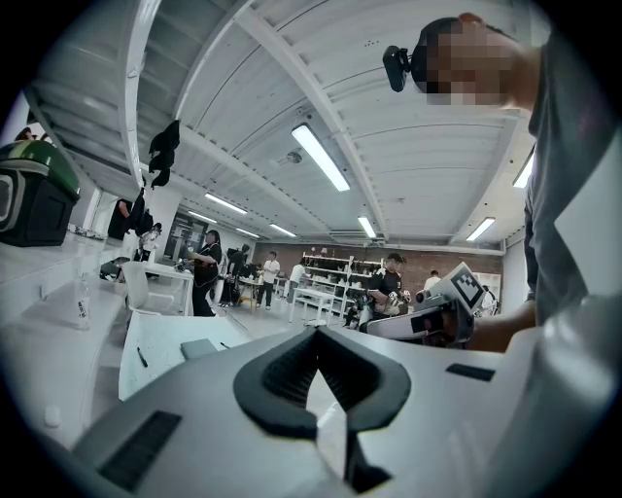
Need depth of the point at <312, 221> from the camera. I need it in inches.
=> approximately 169.0 inches
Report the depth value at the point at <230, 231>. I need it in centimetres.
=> approximately 514.1 centimetres
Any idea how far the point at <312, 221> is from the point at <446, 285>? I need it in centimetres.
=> approximately 424.6 centimetres
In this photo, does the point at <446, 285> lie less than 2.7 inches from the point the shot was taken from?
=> no
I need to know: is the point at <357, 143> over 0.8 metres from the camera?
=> yes
